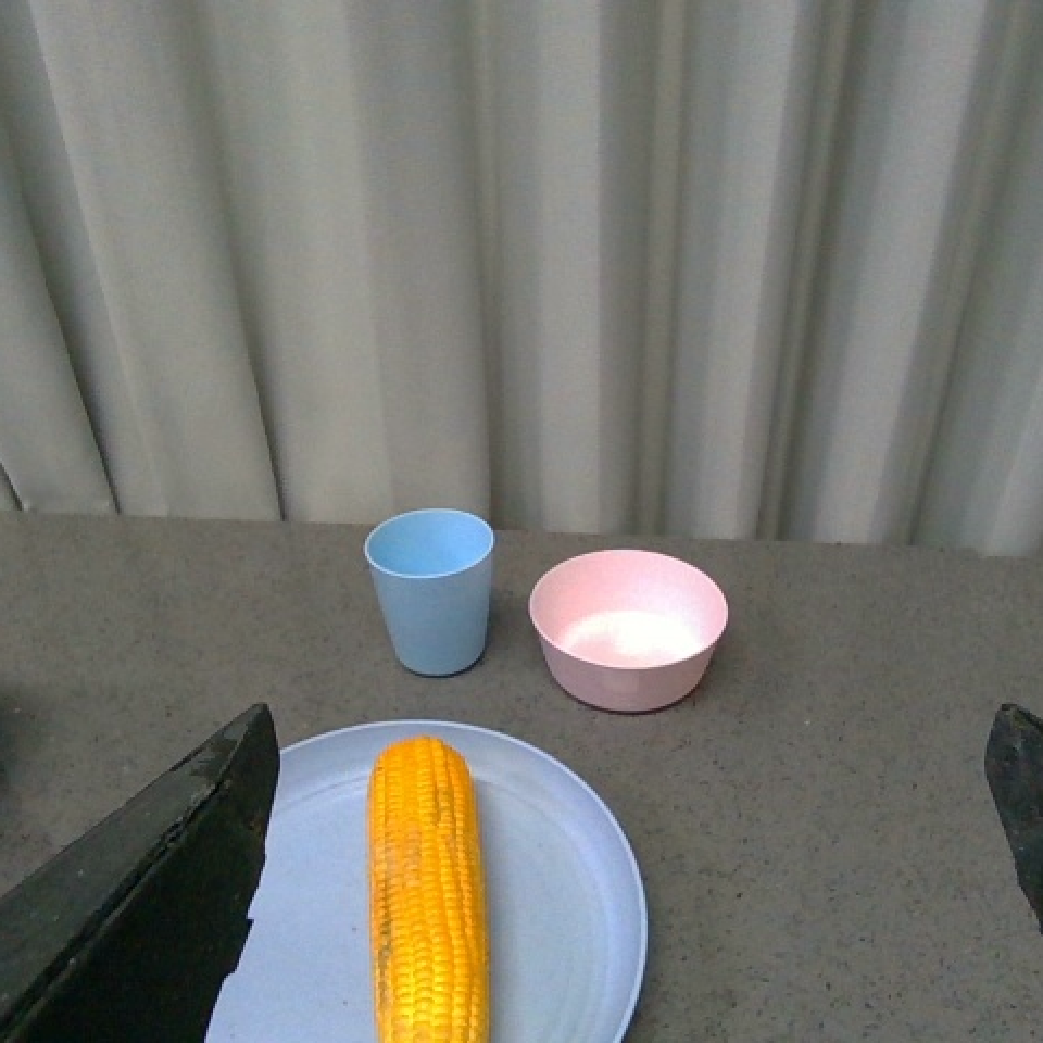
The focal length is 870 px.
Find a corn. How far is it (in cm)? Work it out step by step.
Pixel: (429, 939)
Opposite edges: (369, 891), (482, 889)
Apparent size = √((482 − 369)² + (891 − 889)²) = 113 px
True size ≈ 4.6 cm
Distance = focal length × true size ÷ apparent size = 870 × 4.6 ÷ 113 = 35.4 cm
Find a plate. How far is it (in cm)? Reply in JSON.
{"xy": [566, 891], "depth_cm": 39.0}
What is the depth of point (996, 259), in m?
0.598
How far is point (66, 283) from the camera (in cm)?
63.5
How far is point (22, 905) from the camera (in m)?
0.068
